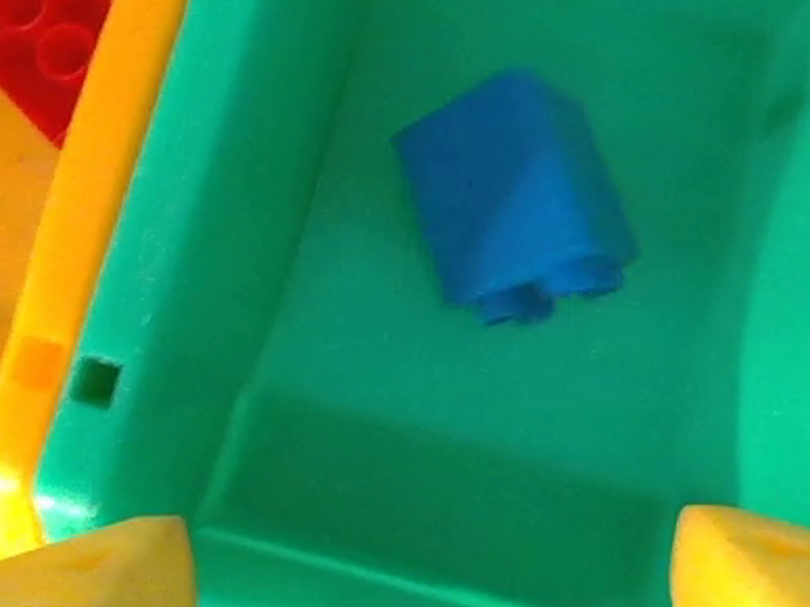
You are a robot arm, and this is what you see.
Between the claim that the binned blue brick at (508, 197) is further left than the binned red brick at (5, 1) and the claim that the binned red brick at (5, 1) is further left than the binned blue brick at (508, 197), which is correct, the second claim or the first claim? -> The second claim.
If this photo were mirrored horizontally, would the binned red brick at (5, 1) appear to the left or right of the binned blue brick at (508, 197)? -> Right.
